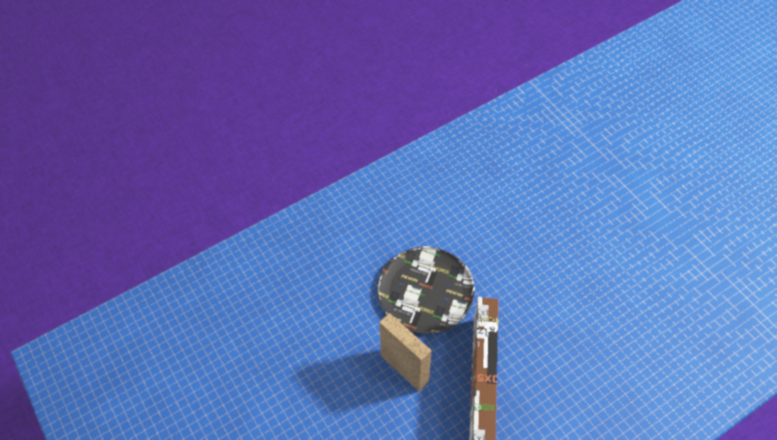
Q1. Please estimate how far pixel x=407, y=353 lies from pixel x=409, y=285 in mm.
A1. approx. 161 mm

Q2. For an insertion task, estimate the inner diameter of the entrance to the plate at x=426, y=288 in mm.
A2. approx. 129 mm

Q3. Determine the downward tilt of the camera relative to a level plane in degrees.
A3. approx. 58 deg

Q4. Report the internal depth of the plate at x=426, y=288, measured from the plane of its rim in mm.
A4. approx. 8 mm

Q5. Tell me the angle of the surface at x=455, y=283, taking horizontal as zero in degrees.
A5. approx. 1 deg

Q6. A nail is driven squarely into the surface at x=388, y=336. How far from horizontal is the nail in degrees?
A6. approx. 1 deg

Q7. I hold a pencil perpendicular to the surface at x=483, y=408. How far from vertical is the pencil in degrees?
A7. approx. 0 deg

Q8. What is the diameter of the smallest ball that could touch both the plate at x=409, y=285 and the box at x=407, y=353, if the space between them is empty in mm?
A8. approx. 29 mm

